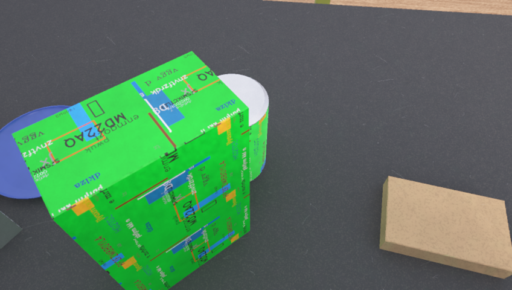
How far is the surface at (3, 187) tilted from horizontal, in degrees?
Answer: 20
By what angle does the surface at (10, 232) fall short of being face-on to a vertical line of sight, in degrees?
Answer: 90
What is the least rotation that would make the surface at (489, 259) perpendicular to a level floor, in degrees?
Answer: 90
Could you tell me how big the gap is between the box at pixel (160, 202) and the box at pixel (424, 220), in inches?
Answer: 5.4
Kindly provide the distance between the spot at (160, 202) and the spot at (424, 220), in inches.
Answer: 10.8
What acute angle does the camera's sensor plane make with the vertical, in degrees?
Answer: 54
